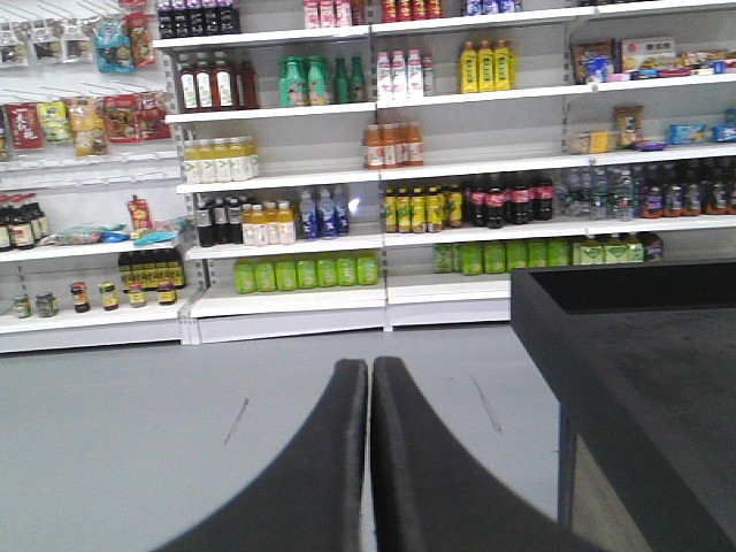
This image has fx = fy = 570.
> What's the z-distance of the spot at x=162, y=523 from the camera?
147 cm
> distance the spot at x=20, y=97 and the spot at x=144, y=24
68 cm
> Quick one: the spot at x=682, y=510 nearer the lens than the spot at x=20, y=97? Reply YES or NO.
YES
